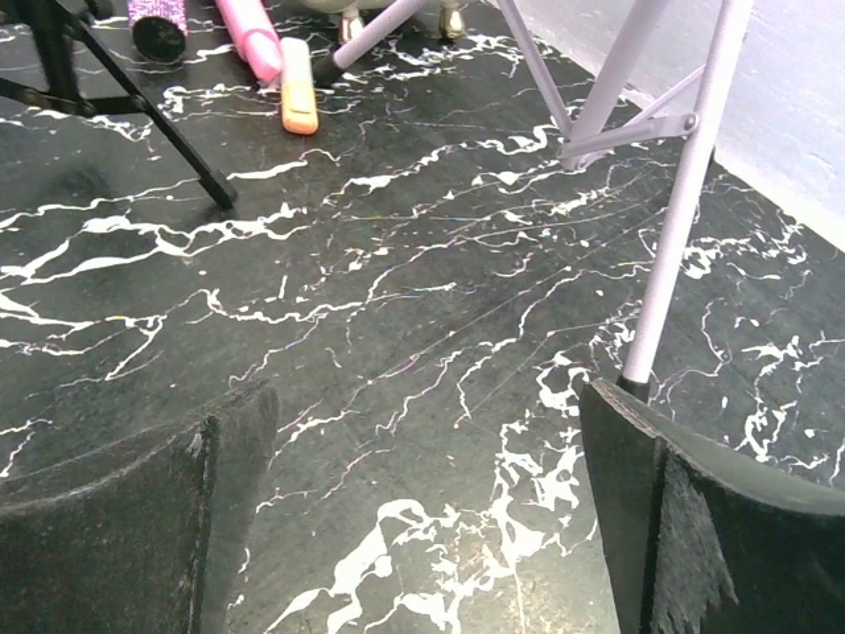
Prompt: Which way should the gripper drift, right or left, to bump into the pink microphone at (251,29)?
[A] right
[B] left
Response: B

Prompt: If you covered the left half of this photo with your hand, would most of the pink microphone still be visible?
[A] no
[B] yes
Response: A

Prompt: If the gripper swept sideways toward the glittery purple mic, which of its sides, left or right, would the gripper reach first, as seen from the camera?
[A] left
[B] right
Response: B

